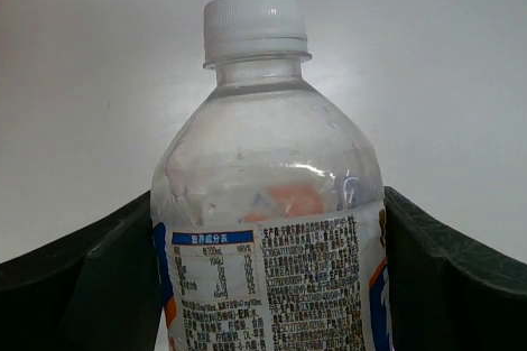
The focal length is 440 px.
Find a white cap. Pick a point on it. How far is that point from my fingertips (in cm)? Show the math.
Where the fingertips would meet: pixel (275, 194), depth ~ 14.9 cm
White cap: pixel (253, 26), depth ~ 12.6 cm
Forward = object depth - fingertip depth = 12.6 - 14.9 = -2.3 cm
Right of the fingertips ~ -0.5 cm
Down from the fingertips ~ -5.1 cm
Total distance = sqrt(forward**2 + right**2 + down**2) = sqrt((-2.3)**2 + (-0.5)**2 + (-5.1)**2) = 5.6 cm
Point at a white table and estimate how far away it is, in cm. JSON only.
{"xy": [491, 39], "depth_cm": 37.0}
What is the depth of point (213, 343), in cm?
10.3
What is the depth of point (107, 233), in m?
0.097
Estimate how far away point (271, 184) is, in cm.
10.7
